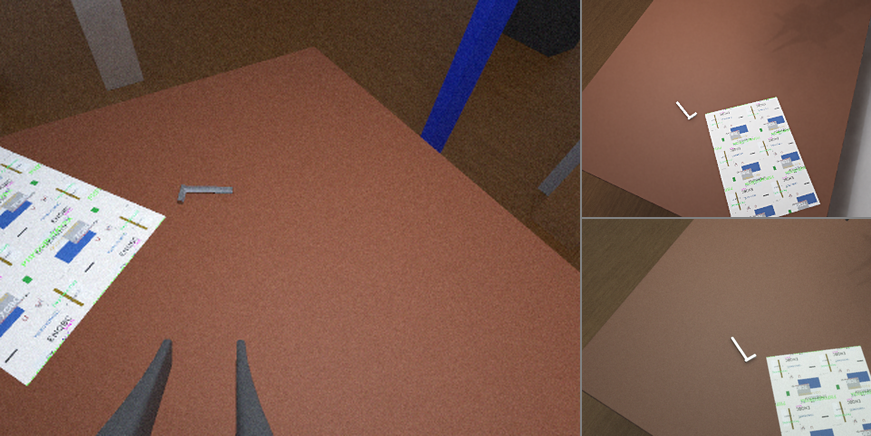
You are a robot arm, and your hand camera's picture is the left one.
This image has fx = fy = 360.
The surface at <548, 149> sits 189.9 cm from the camera.
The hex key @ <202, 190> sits 42.8 cm from the camera.
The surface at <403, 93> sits 215.2 cm from the camera.
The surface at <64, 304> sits 33.2 cm from the camera.
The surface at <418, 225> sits 41.9 cm from the camera.
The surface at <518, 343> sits 34.3 cm from the camera.
